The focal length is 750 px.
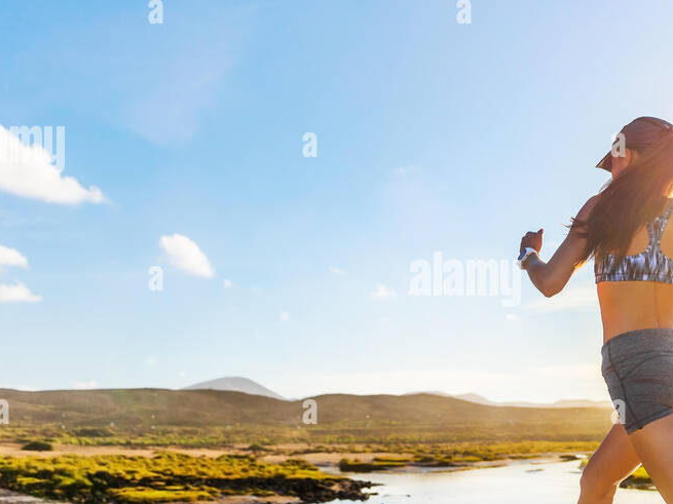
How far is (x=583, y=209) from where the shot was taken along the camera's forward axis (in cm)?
429

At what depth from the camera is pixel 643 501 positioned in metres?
29.4

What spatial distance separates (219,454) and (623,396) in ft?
247

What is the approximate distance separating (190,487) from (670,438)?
127 ft

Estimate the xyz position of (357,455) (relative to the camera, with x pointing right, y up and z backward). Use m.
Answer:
(2.14, -20.53, -74.77)

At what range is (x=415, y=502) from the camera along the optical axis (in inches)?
1262

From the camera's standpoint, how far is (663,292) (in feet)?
12.8

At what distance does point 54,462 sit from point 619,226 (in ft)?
183

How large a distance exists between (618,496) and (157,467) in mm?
31205

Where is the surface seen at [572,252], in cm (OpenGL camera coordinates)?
(136, 1, -417)

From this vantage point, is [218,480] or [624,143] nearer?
[624,143]

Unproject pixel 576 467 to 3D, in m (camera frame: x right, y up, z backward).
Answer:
(17.42, -15.64, -51.34)

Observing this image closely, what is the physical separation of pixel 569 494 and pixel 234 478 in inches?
790

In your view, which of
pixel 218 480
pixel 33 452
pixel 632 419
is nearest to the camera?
pixel 632 419

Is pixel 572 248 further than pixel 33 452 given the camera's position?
No

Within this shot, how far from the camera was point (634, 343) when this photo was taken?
12.6 feet

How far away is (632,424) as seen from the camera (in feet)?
12.2

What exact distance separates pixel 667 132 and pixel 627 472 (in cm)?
204

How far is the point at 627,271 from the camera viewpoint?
3.95 m

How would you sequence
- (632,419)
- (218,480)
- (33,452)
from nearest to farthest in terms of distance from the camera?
(632,419) < (218,480) < (33,452)

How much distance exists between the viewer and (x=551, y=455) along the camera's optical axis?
230 ft

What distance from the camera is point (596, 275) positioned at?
13.7 ft
